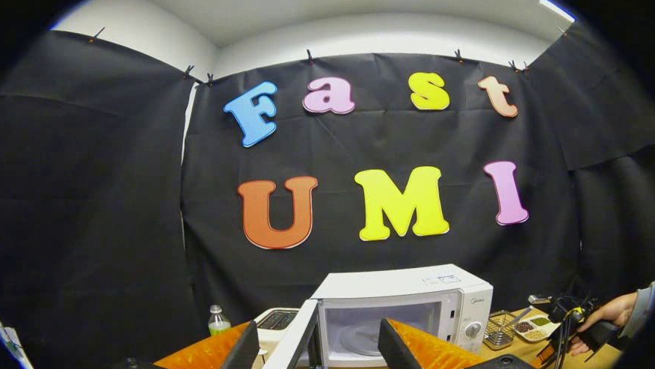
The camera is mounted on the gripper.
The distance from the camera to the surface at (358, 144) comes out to 0.91 metres.
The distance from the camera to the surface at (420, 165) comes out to 0.85 metres.
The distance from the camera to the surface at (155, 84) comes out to 0.77 metres.
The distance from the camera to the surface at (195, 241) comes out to 0.81 metres.
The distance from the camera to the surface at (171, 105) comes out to 0.85 metres.
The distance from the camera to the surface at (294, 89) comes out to 1.00 metres.
